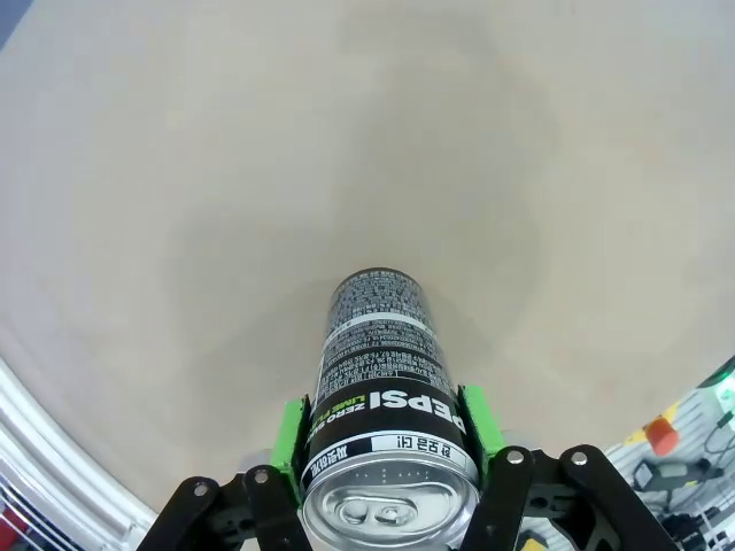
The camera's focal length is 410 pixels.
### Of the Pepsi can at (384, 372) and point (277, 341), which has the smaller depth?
the Pepsi can at (384, 372)

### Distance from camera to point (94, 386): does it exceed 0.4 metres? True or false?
false

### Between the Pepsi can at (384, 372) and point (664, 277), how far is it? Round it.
0.24 metres

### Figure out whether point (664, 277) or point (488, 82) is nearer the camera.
point (488, 82)

